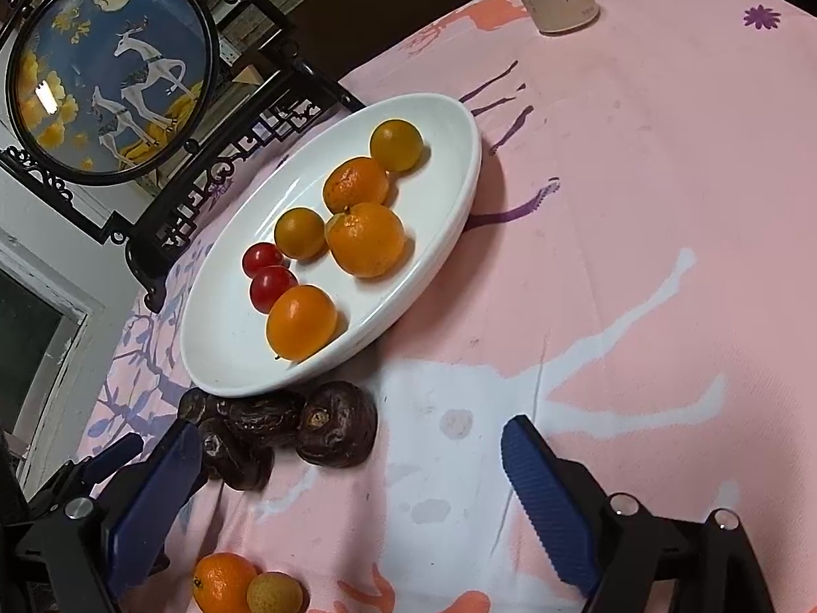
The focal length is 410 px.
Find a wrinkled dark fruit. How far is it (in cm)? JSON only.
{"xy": [339, 418], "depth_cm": 17.3}
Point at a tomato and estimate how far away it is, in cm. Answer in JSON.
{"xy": [269, 283], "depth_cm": 25.1}
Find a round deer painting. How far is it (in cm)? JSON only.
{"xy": [111, 67], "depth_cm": 37.9}
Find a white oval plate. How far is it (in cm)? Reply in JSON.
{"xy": [228, 358], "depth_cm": 27.1}
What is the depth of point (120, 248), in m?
1.336
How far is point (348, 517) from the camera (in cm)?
16.1
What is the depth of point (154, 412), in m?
0.350
